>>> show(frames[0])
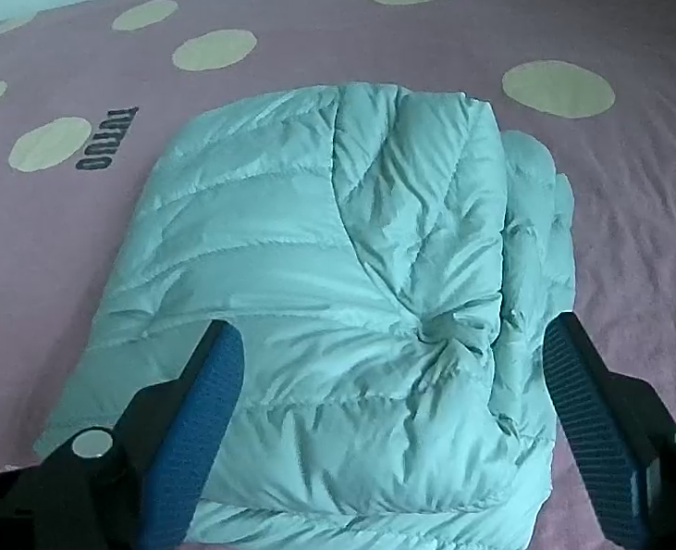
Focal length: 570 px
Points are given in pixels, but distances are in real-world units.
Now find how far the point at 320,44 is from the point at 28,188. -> 36.2 centimeters
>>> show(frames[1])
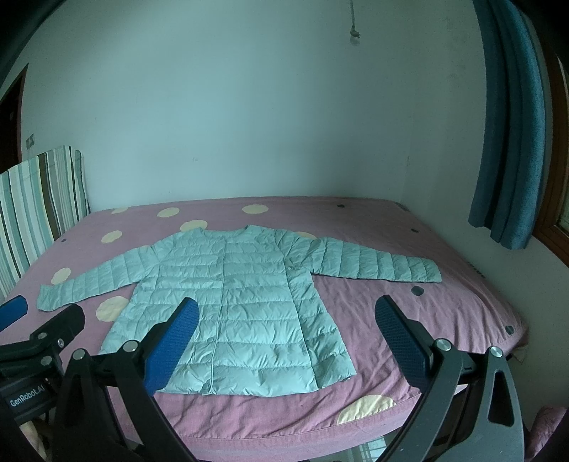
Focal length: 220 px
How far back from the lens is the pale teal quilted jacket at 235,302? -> 43.8 centimeters
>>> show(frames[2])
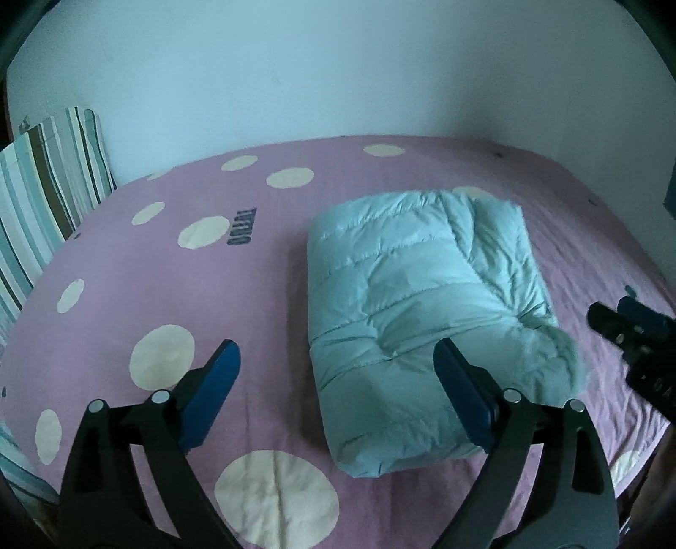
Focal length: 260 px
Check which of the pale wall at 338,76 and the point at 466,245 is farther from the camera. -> The pale wall at 338,76
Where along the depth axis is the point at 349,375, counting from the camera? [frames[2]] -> 16.3 centimeters
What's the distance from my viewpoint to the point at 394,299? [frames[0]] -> 26.9 centimeters
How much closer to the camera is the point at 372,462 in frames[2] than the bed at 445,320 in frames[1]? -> 26.6 centimeters
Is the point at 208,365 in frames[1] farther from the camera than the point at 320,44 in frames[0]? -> No
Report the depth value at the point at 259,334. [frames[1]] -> 36.1 centimeters
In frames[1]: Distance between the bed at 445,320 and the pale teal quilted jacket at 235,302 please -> 48.5 centimeters
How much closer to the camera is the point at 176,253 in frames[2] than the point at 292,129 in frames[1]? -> 53.2 centimeters
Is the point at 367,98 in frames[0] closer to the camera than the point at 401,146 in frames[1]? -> Yes
